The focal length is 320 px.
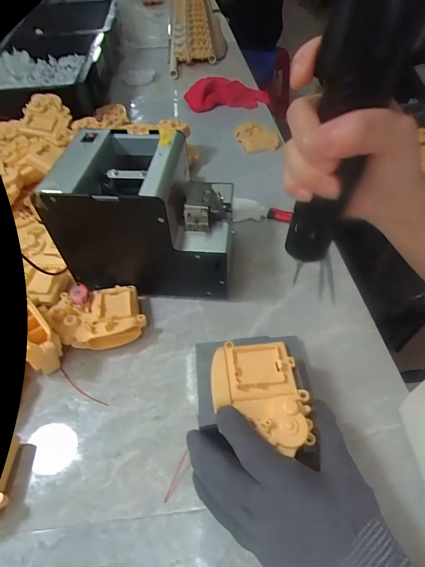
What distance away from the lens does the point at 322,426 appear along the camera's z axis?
9.77 inches

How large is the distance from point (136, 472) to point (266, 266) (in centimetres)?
27.2

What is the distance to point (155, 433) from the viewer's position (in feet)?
0.976

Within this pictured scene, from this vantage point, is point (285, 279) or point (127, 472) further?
point (285, 279)

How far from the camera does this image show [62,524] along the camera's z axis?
257 mm

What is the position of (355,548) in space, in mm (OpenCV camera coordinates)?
(86, 159, 194)

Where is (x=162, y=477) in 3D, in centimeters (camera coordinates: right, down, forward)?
(-4.3, 16.5, 27.5)

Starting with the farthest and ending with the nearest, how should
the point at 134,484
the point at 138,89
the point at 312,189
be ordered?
1. the point at 138,89
2. the point at 134,484
3. the point at 312,189

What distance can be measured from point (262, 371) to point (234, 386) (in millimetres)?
27

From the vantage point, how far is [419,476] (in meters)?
0.265

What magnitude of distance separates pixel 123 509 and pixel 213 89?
2.551 feet

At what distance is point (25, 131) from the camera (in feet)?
1.772

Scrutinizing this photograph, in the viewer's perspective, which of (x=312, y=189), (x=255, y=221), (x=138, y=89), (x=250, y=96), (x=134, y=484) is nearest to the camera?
(x=312, y=189)

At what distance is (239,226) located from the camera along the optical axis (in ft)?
1.546

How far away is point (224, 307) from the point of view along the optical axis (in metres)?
0.384

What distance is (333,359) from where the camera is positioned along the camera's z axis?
33.8 cm

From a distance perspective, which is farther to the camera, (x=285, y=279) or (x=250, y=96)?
(x=250, y=96)

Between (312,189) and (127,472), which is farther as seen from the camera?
(127,472)

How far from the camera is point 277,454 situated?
0.737 ft

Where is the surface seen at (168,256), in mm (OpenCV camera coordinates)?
(-50, -31, 369)

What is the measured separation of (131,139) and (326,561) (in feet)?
1.347

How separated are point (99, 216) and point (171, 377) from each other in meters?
0.185
